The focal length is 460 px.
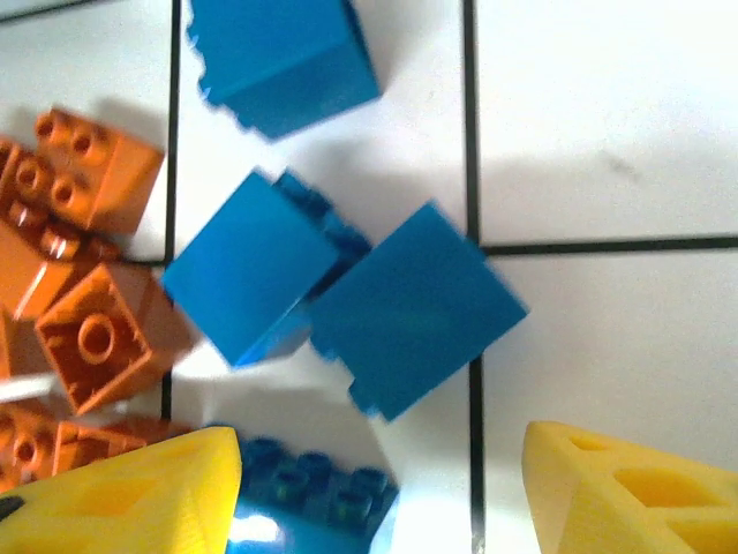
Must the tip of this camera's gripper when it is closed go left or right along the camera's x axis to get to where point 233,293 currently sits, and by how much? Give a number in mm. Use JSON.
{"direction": "left", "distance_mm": 34}

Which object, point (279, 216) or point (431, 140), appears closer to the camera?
point (279, 216)

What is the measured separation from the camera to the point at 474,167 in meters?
0.127

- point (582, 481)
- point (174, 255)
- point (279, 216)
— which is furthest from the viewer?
point (174, 255)

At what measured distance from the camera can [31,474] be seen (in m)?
0.141

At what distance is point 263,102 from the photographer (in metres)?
0.121

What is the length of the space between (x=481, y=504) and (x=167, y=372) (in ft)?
0.344

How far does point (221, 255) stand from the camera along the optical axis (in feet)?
0.363

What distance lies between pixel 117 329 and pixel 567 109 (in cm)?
14.0

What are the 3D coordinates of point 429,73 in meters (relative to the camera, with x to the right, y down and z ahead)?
(0.018, -0.061, 0.132)

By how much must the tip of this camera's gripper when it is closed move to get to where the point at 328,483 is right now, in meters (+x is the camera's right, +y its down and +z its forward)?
(-0.013, 0.019, 0.027)

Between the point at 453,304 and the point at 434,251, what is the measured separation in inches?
0.47

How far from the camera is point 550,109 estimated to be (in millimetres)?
122

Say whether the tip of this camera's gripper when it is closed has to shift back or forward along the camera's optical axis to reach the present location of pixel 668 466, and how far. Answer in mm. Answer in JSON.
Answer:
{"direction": "back", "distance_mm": 24}

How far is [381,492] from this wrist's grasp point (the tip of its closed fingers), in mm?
31

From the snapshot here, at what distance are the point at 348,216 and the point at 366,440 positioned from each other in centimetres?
6.5

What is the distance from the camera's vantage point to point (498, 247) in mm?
124

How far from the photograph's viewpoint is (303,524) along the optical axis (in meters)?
0.103

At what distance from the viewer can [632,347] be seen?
0.371 ft

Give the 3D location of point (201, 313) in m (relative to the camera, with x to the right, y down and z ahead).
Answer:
(-0.041, 0.008, 0.112)

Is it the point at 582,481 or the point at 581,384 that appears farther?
the point at 581,384

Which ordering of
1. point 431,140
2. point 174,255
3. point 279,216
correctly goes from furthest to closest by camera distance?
point 174,255
point 431,140
point 279,216

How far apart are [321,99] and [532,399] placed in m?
0.100

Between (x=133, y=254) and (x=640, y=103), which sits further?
(x=133, y=254)

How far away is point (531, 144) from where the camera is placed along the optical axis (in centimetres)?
12.3

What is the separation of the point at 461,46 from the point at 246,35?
0.060 meters

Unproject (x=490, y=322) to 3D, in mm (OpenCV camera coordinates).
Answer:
(25, 8, 93)
